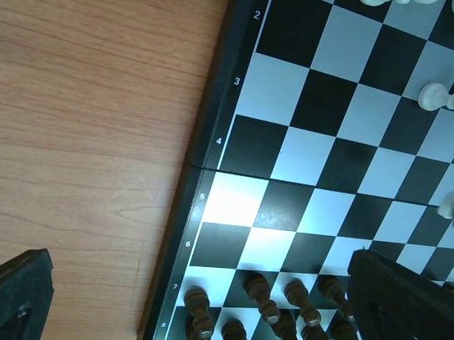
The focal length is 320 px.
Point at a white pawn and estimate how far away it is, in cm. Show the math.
Position in the image: (433, 97)
Endpoints: (441, 85), (441, 107)
Size in the image = 107 - 85 = 22 px
True size ≈ 1.2 cm
Depth = focal length * true size / size in the image = 320 * 1.2 / 22 = 17.5 cm
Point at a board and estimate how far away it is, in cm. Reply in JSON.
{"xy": [318, 162], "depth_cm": 18.7}
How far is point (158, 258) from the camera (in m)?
0.204
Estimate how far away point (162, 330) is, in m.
0.209
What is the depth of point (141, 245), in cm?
20.0
